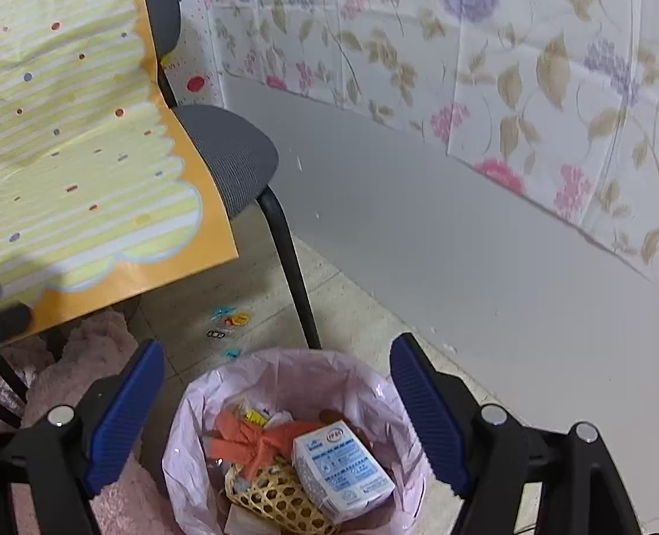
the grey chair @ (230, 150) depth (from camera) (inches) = 14
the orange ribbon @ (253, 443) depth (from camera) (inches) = 15
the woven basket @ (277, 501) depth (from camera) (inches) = 13
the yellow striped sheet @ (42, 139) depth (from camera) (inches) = 17
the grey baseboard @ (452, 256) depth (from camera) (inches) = 22
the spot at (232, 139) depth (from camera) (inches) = 15
